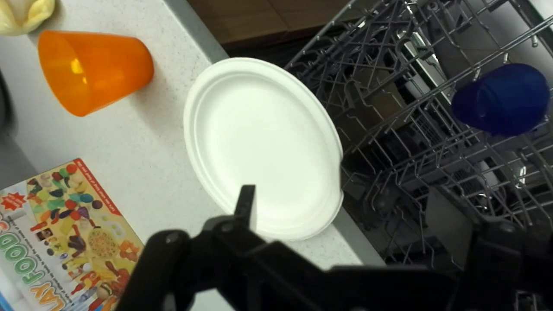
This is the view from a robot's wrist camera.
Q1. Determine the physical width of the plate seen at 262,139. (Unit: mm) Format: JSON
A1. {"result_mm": 172}

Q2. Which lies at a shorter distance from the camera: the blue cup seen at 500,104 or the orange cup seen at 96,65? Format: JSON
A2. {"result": "orange cup"}

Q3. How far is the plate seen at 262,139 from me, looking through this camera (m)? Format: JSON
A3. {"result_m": 0.29}

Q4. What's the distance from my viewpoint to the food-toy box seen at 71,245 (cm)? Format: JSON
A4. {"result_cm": 48}

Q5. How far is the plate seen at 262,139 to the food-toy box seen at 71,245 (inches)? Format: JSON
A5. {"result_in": 15}

